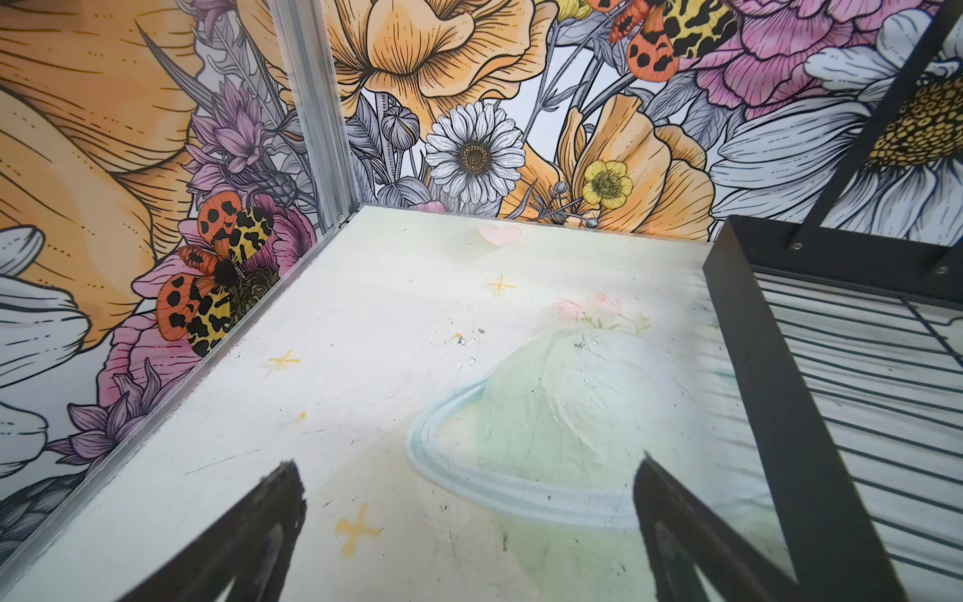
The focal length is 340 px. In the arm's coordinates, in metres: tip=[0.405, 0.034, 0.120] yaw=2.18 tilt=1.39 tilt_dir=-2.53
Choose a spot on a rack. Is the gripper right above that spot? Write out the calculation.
Rack: pixel (771, 374)
Where the gripper would land: (464, 601)
Error right in the picture: about 0.173 m
Error up in the picture: about 0.079 m
Picture right, in the arm's axes = (cos(yaw), sin(yaw)) = (cos(2.18), sin(2.18)) = (-0.572, 0.820)
Picture up, in the arm's axes = (-sin(yaw), cos(yaw)) = (-0.820, -0.572)
Move = error right * picture right + error up * picture up = 0.173 * (-0.572, 0.820) + 0.079 * (-0.820, -0.572) = (-0.164, 0.097) m
Goal = tip + move = (0.405, 0.034) + (-0.164, 0.097) = (0.241, 0.131) m
Length of the move = sqrt((-0.164)^2 + 0.097^2) = 0.191 m
Lined up (within 0.02 m)? 0.191 >= 0.02, so no
